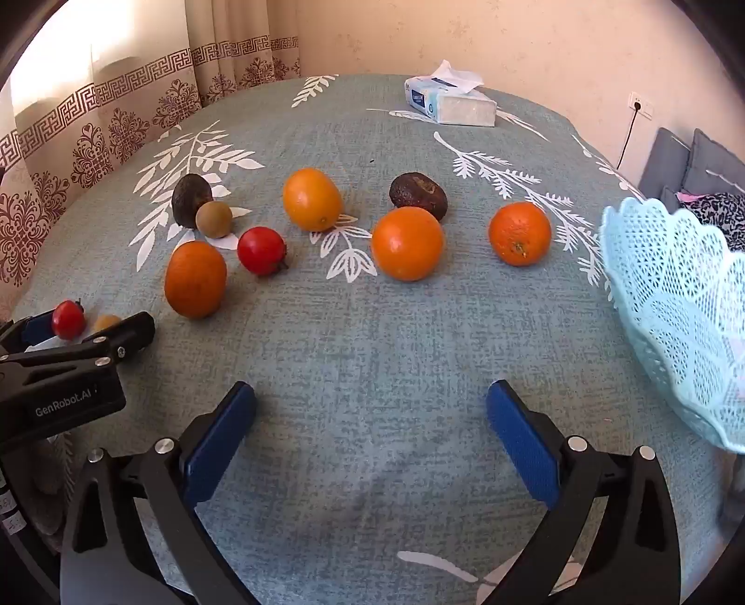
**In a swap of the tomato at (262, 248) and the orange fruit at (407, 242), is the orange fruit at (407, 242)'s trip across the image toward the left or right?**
left

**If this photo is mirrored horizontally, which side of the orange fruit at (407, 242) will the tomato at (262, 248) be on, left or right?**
right

